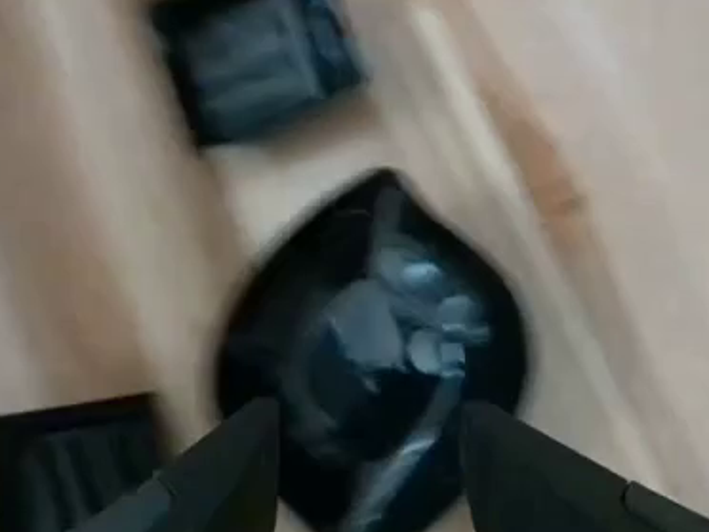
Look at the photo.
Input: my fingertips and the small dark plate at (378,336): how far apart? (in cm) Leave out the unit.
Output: 6.8
